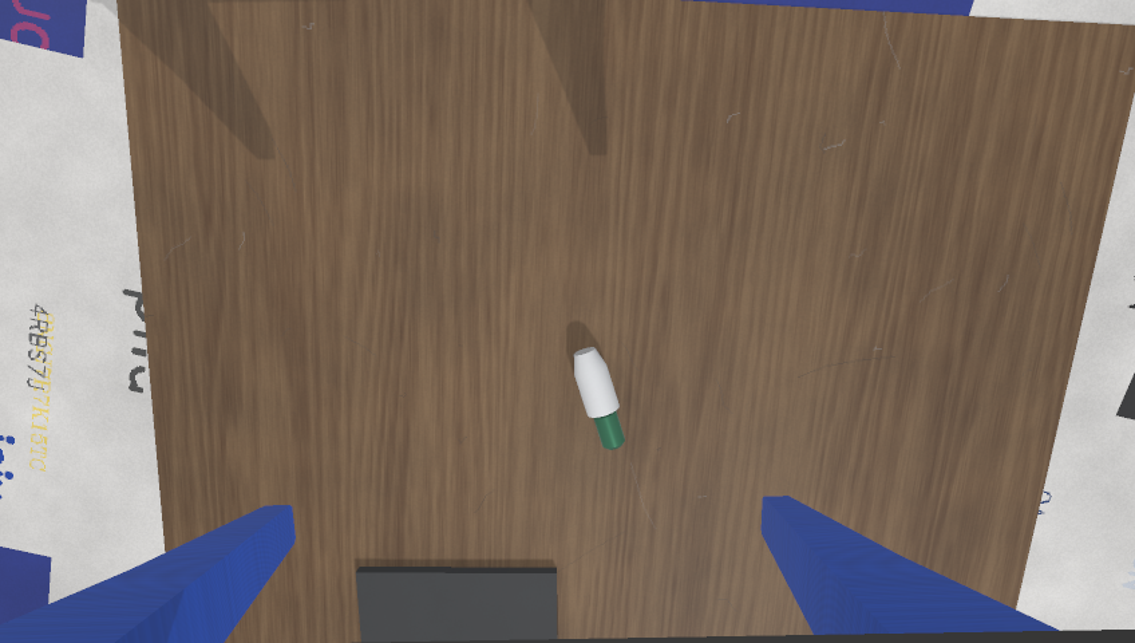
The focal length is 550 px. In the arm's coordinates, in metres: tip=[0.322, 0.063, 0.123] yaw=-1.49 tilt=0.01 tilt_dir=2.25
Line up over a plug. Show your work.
Plug: pixel (598, 397)
Where the gripper would land: (546, 392)
Error right in the image ≈ 0.019 m
Error up in the image ≈ 0.001 m
Image right, in the arm's axes = (cos(yaw), sin(yaw)) = (cos(-1.49), sin(-1.49)) = (0.081, -0.997)
Image up, in the arm's axes = (-sin(yaw), cos(yaw)) = (0.997, 0.081)
Move = error right * image right + error up * image up = 0.019 * (0.081, -0.997) + 0.001 * (0.997, 0.081) = (0.003, -0.019) m
New position = tip + move = (0.322, 0.063) + (0.003, -0.019) = (0.325, 0.044) m
Distance to move = sqrt(0.003^2 + (-0.019)^2) = 0.019 m
Lined up before the move (within 0.02 m)? 0.019 < 0.02, so yes
